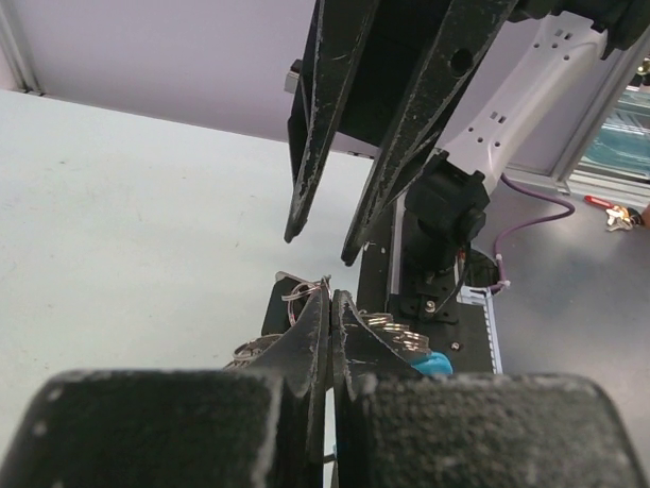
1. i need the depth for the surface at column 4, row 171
59.5cm
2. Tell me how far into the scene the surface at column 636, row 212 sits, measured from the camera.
70.3cm
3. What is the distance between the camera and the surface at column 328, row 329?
10.9cm
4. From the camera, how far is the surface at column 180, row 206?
58.3cm
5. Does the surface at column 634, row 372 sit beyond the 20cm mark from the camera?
Yes
